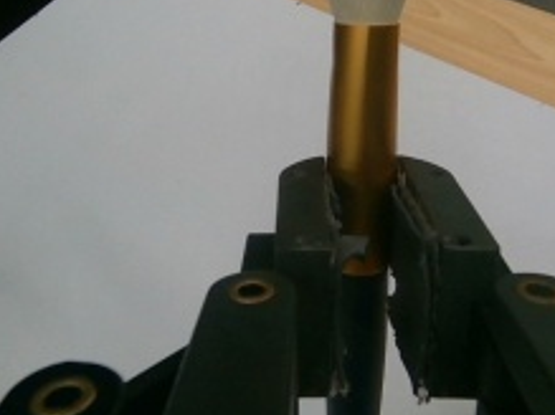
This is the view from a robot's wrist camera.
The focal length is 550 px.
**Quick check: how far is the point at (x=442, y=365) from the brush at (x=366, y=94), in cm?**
4.3 cm.

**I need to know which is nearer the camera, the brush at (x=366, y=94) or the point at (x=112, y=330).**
The brush at (x=366, y=94).

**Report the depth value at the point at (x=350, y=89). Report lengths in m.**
0.088 m.

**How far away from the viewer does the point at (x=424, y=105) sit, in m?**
0.349 m.

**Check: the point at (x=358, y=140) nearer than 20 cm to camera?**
Yep.

